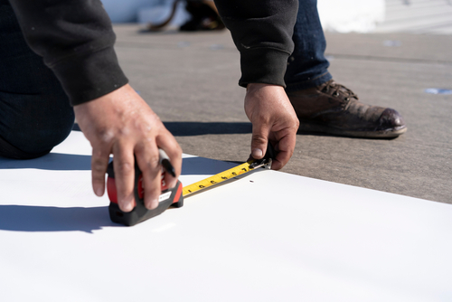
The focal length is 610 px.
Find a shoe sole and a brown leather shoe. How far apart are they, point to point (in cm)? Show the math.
Shoe sole: pixel (352, 133), depth: about 105.7 cm
Brown leather shoe: pixel (343, 113), depth: about 105.7 cm
Offset in the image plane: about 3.7 cm
Depth offset = 105.7 - 105.7 = 0.0 cm
Total distance = sqrt(offset in the image plane^2 + depth offset^2) = sqrt(3.7^2 + 0.0^2) = 3.7 cm
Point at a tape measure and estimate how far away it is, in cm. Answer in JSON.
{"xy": [172, 193], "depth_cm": 74.3}
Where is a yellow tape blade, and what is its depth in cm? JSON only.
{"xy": [216, 179], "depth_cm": 83.6}
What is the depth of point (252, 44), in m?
0.813
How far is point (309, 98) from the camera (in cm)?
107.5
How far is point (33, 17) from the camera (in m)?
0.654
